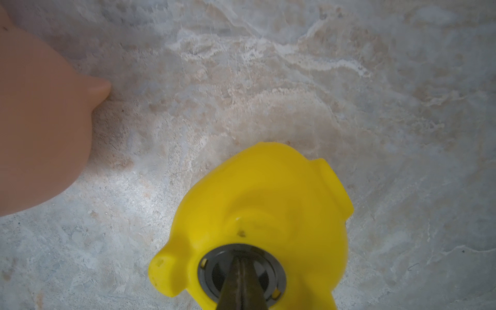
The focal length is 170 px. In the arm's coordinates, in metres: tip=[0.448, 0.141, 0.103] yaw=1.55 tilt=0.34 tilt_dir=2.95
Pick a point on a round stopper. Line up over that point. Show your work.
Round stopper: pixel (211, 273)
Going straight down, the gripper lands at: (235, 203)
Error right in the picture ≈ -0.016 m
Error up in the picture ≈ -0.004 m
Picture right, in the arm's axes = (cos(yaw), sin(yaw)) = (cos(1.55), sin(1.55)) = (0.021, 1.000)
Picture up, in the arm's axes = (-sin(yaw), cos(yaw)) = (-1.000, 0.021)
Move = error right × picture right + error up × picture up = -0.016 × (0.021, 1.000) + (-0.004) × (-1.000, 0.021) = (0.004, -0.016) m
Target = tip + move = (0.448, 0.141) + (0.004, -0.016) = (0.452, 0.125) m
Distance to move = √(0.004² + (-0.016)²) = 0.016 m
Already lined up (within 0.02 m)? 0.016 < 0.02, so yes
